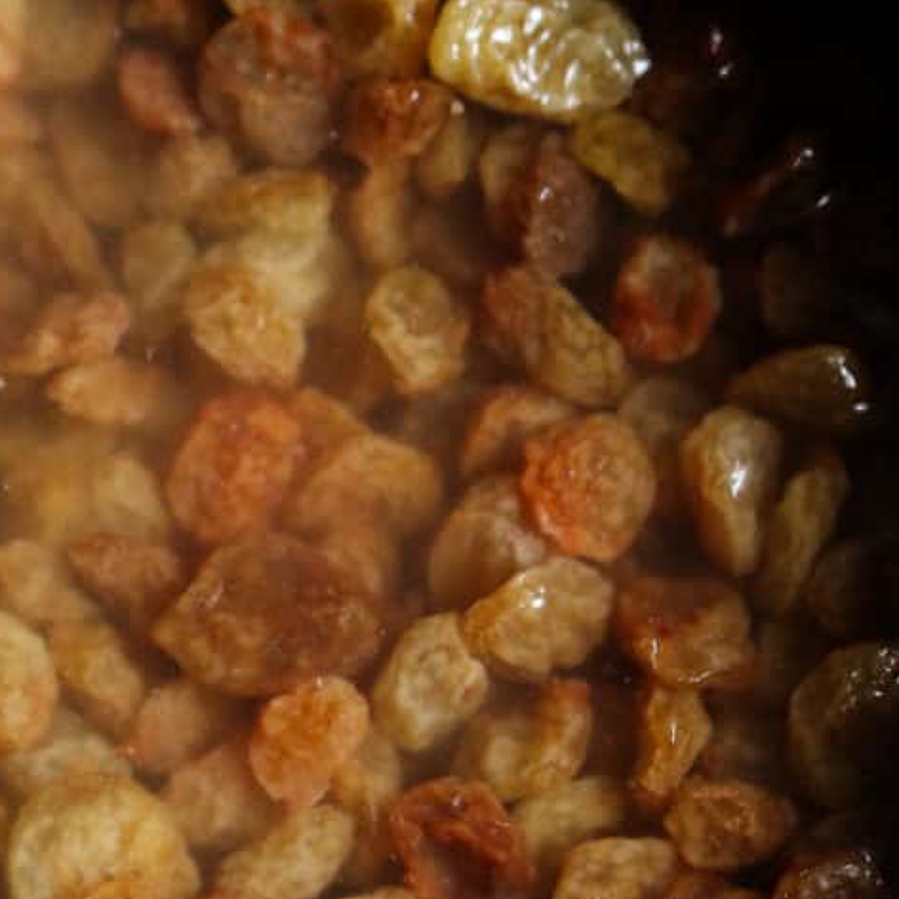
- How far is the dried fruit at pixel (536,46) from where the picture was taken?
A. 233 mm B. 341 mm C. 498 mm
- A
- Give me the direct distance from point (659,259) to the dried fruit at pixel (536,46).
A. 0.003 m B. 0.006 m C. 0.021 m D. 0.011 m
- C
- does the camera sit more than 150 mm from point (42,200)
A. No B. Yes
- B
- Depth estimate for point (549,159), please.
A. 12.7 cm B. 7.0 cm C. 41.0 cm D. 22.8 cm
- D
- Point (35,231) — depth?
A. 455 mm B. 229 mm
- B
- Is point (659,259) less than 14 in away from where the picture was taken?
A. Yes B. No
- A
